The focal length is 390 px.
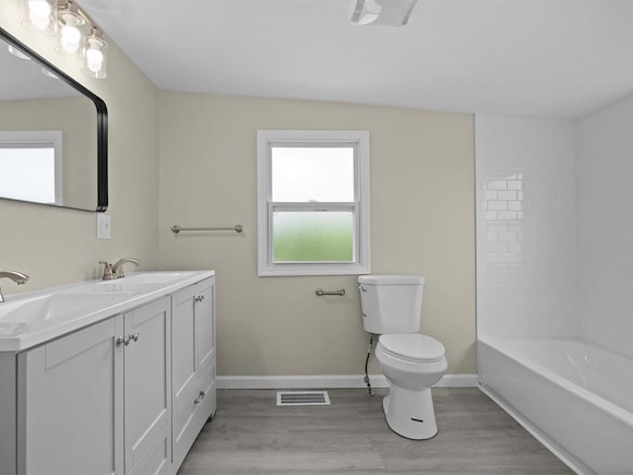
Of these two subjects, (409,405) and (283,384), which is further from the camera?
(283,384)

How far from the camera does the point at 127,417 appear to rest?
1284mm

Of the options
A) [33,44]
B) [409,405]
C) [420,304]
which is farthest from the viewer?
[420,304]

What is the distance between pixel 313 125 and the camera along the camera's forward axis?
2.97 m

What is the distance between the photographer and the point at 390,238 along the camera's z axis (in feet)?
9.85

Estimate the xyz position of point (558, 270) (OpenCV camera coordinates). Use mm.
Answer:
(1852, 251, 3082)

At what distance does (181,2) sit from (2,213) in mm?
1257

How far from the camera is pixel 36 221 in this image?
1.59 m

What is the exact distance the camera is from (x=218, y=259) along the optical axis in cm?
293

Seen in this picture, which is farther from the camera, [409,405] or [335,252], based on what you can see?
[335,252]

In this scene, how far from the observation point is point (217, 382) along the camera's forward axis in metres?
2.92

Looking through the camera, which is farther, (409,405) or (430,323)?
(430,323)

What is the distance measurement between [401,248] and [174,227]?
5.57 feet

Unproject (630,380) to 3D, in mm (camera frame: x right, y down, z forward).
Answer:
(1986, 906, 2561)

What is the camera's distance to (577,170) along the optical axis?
3.07 m

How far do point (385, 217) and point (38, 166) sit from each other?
2.19 m

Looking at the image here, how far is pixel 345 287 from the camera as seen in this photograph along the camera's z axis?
2987 mm

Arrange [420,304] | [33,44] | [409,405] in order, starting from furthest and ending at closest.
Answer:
[420,304] > [409,405] > [33,44]

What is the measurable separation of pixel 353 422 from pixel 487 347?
1.15 meters

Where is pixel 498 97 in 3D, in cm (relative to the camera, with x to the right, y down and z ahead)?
(124, -96, 274)

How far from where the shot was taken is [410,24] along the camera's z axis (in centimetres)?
199

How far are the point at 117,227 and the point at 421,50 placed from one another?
2022 mm

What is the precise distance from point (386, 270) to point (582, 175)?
1.63 metres
